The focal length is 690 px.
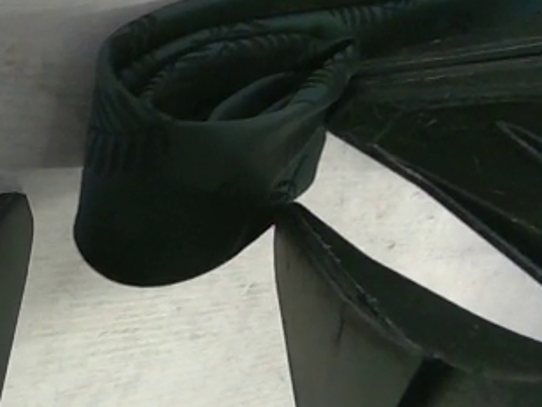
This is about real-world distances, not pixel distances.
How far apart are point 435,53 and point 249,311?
115mm

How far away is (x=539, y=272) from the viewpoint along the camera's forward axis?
6.63 inches

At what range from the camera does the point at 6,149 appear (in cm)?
13.6

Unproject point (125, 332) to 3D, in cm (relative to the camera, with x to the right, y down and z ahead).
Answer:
(-4.3, 3.7, 20.2)

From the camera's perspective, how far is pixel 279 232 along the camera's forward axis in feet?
0.47

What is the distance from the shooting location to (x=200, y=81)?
144 millimetres

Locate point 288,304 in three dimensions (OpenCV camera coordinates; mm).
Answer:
(3, 18, 132)

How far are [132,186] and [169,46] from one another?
0.03 m

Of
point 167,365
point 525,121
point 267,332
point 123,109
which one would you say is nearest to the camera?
point 123,109

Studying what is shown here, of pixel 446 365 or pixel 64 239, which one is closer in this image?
pixel 446 365

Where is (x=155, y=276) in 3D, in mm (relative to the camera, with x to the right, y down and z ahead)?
(-24, 15, 145)

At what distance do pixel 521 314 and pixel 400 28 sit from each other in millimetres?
304

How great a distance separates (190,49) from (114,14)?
0.02 meters

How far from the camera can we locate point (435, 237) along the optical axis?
29.4 centimetres

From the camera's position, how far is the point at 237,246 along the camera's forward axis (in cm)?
15.4

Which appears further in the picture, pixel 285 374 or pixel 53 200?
pixel 285 374

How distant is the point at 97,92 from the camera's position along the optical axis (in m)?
0.13

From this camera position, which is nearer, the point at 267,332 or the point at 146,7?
the point at 146,7

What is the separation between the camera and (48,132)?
14.0 centimetres

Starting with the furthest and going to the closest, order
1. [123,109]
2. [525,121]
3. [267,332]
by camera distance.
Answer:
[267,332] > [525,121] > [123,109]

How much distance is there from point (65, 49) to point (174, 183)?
3.4 cm

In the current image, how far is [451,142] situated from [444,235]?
0.486 feet

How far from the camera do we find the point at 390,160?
16.2 centimetres
